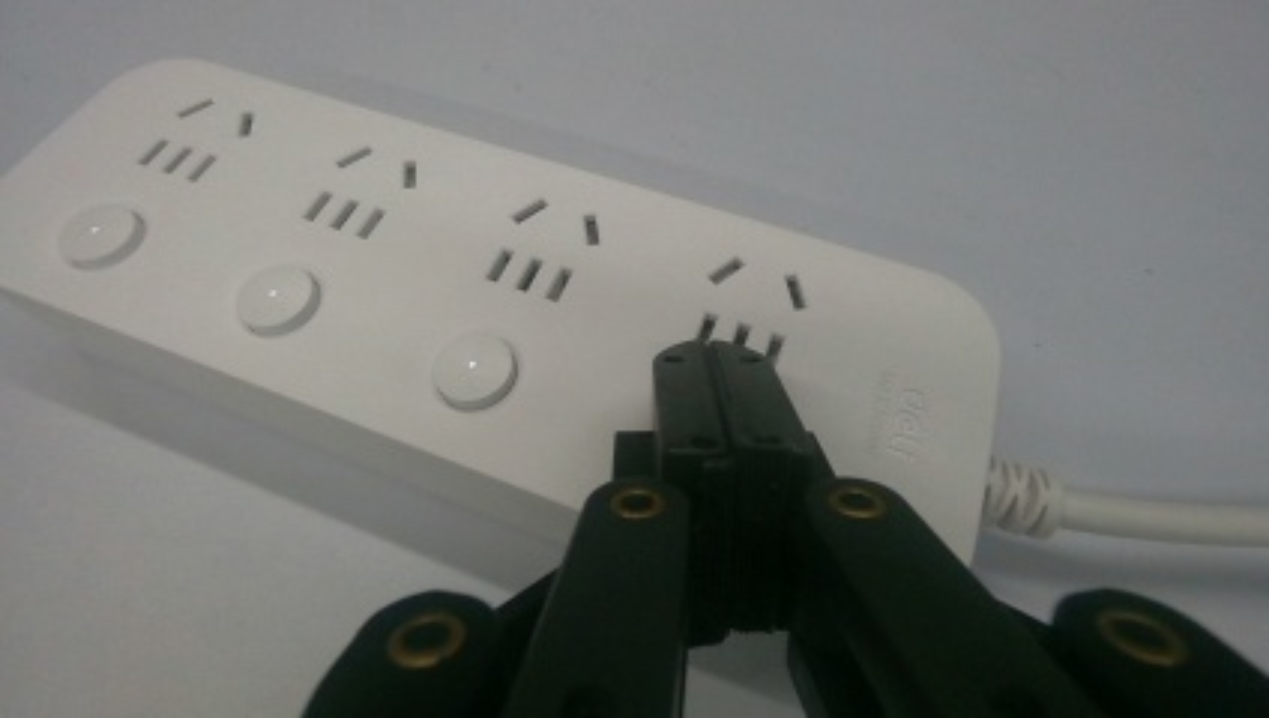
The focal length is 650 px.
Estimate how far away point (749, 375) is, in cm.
8.9
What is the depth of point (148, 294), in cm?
12.7
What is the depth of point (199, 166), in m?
0.144
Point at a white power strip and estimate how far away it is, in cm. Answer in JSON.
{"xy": [399, 285], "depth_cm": 12.8}
